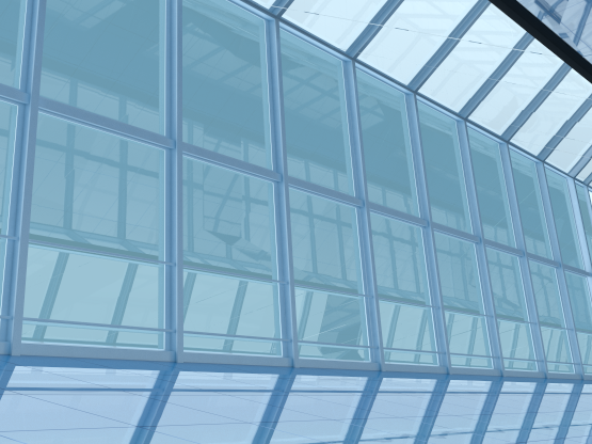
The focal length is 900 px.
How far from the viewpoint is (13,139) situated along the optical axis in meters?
56.8

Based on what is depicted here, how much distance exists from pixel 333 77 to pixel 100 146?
15464 millimetres

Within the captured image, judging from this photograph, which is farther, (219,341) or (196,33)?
(196,33)

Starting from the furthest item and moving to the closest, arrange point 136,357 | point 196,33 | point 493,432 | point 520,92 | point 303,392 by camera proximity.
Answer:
point 196,33
point 520,92
point 136,357
point 303,392
point 493,432

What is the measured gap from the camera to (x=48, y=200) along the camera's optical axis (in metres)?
55.2

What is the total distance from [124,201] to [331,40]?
4083 centimetres

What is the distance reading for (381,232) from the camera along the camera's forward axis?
135ft

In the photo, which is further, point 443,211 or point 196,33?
point 196,33

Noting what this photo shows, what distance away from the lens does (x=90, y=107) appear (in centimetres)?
5505

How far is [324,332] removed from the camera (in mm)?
41945

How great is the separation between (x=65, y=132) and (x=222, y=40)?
36.8 feet

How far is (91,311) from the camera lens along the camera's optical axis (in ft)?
172

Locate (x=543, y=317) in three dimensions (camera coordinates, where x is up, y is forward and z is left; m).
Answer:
(-3.72, 37.19, -9.88)

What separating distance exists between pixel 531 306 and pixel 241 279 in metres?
29.2

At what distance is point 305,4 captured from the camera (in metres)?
10.9

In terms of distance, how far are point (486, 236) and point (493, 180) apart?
2954 millimetres

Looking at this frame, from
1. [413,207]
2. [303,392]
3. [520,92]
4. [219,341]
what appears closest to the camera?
[303,392]

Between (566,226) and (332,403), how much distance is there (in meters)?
34.1

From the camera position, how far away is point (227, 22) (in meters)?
51.7

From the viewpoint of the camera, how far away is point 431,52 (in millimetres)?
11416

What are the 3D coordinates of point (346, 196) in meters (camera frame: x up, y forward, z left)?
(0.37, 13.33, -0.72)

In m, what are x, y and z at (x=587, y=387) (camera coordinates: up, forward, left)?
(-2.82, 16.46, -5.08)
